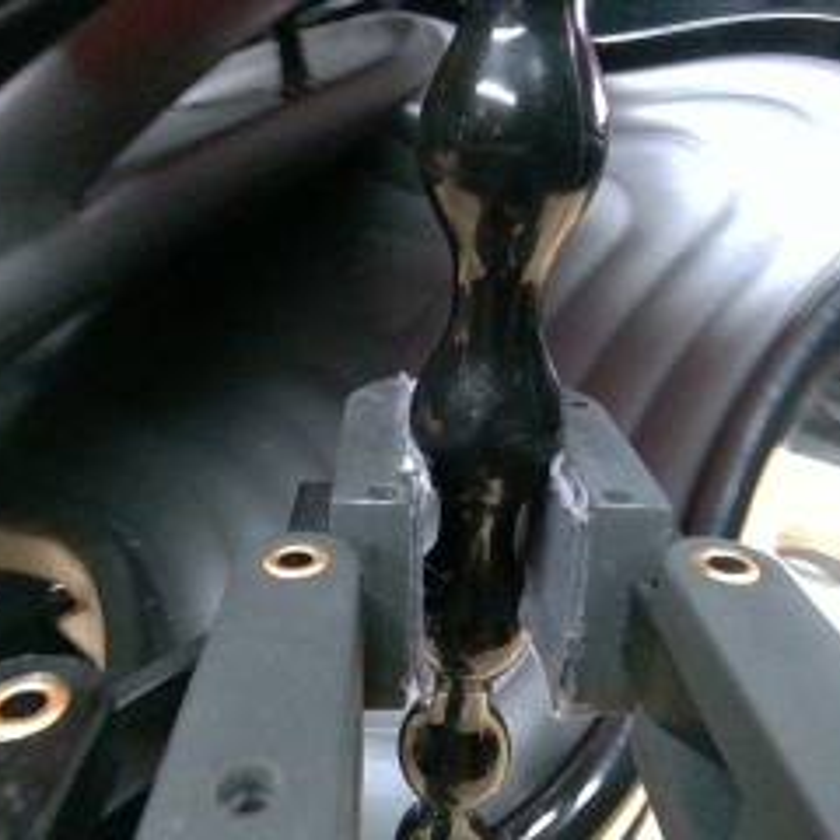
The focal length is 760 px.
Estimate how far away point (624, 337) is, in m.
0.20
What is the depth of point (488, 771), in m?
0.10
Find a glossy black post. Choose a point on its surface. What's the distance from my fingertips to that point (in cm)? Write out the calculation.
Where the fingertips would meet: pixel (464, 478), depth ≈ 11.2 cm
Glossy black post: pixel (512, 152), depth ≈ 7.4 cm
Forward = object depth - fingertip depth = 7.4 - 11.2 = -3.8 cm
Right of the fingertips ≈ 0.2 cm
Down from the fingertips ≈ -3.5 cm
Distance = sqrt(forward^2 + right^2 + down^2) = sqrt((-3.8)^2 + 0.2^2 + (-3.5)^2) = 5.2 cm
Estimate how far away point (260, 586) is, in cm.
7.0
